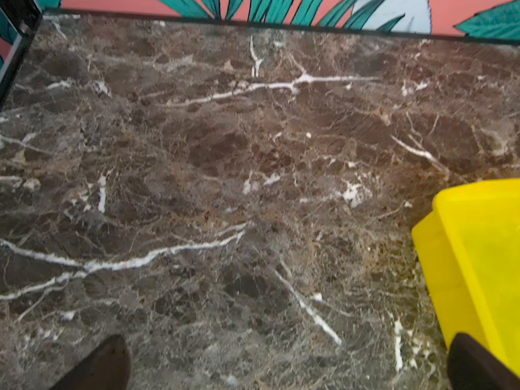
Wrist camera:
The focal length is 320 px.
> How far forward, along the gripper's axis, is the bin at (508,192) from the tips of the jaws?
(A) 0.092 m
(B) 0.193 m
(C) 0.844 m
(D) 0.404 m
(B)
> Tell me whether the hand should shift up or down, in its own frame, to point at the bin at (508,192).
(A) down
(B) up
(A)
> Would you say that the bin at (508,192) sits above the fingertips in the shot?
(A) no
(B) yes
(B)
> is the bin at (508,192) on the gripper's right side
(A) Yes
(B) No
(A)
